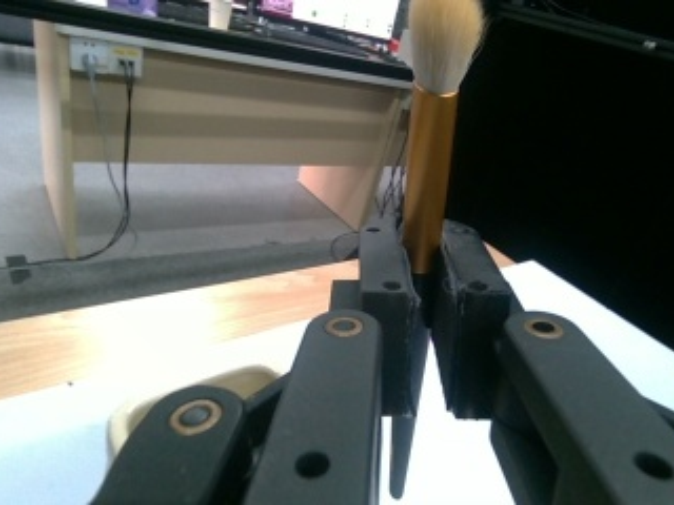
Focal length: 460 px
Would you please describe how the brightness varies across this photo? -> The white surface at the bottom and the screen at the top look very bright, while the area at the upper right is almost black.
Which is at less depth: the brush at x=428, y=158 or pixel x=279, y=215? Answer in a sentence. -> Out of the brush at x=428, y=158 and pixel x=279, y=215, closest to the camera is the brush at x=428, y=158.
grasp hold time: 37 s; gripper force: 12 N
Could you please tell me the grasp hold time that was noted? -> The grasp hold time noted is 37 s.
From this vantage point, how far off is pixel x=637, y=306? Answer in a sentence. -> From the viewpoint of this photo, pixel x=637, y=306 is 113 centimetres away.
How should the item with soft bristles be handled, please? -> Hold it by the handle, please, and avoid crushing the bristles.
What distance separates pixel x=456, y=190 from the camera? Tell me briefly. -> Pixel x=456, y=190 is at a depth of 157 centimetres.
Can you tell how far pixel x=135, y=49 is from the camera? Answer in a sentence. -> In this image, the depth of pixel x=135, y=49 is roughly 129 centimetres.
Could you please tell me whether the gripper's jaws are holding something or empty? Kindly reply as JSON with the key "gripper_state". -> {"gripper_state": "holding something"}
